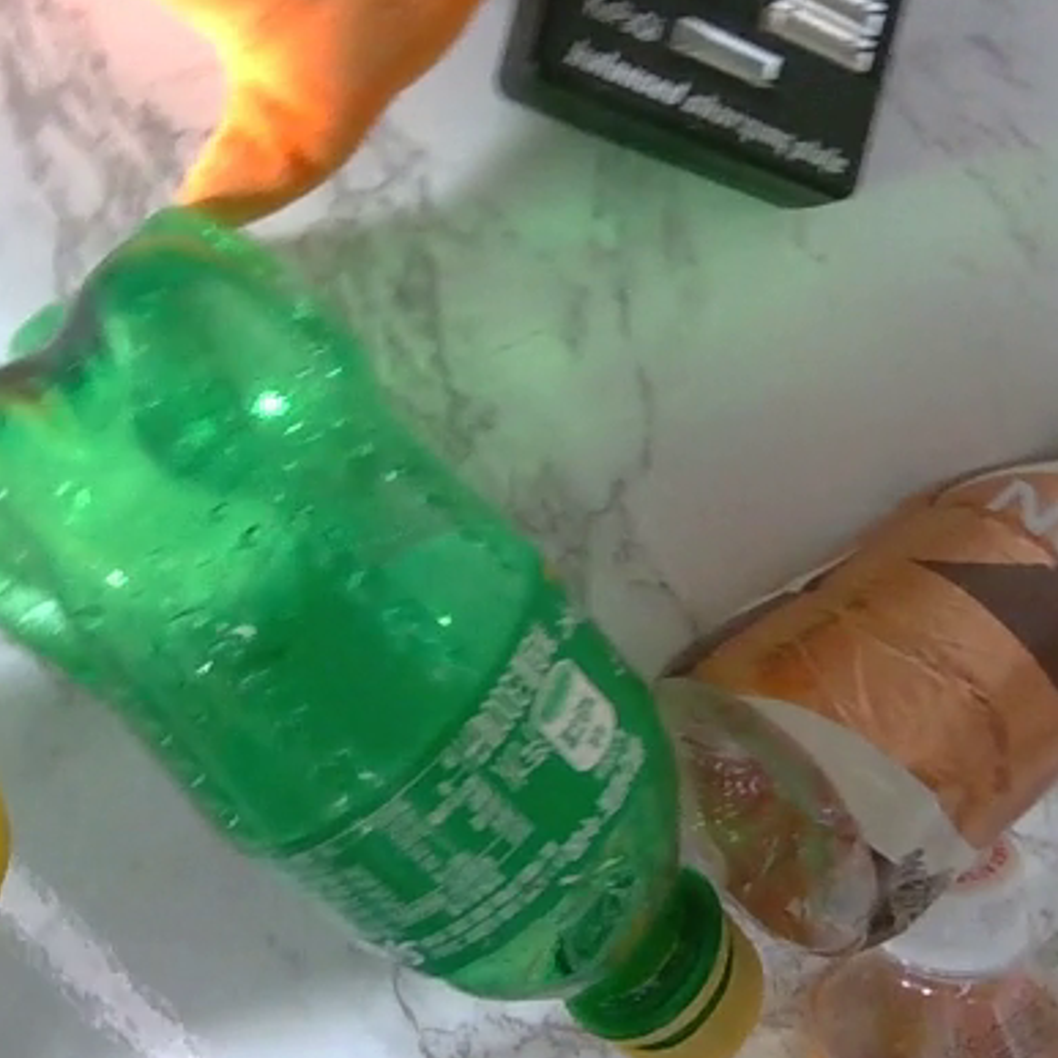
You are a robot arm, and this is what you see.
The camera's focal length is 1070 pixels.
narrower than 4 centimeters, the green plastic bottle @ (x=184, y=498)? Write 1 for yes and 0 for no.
0
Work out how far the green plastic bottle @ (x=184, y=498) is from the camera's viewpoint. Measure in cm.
12.3
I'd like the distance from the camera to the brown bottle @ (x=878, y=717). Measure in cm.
16.2
